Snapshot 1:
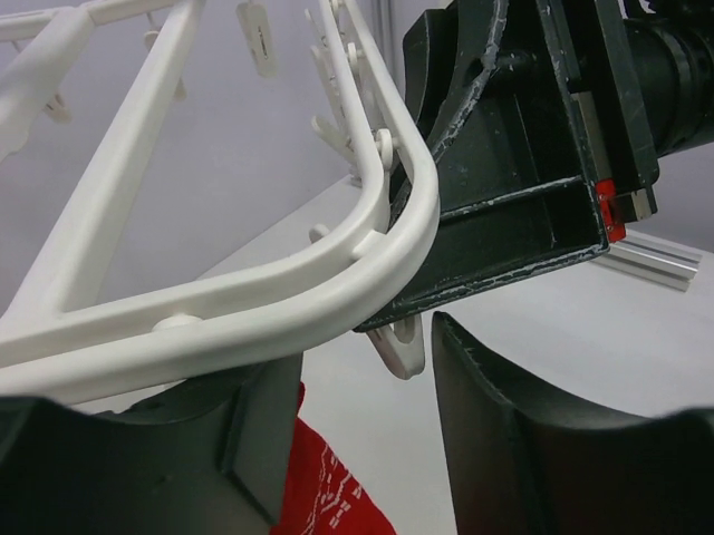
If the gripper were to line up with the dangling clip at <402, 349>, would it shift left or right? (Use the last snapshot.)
Right
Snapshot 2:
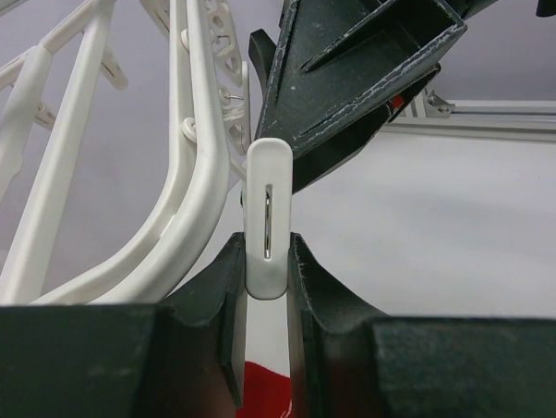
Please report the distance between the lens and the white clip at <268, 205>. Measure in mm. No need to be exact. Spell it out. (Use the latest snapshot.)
One hundred twenty-two millimetres
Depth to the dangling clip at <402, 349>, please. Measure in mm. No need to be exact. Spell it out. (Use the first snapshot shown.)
One hundred twenty-five millimetres
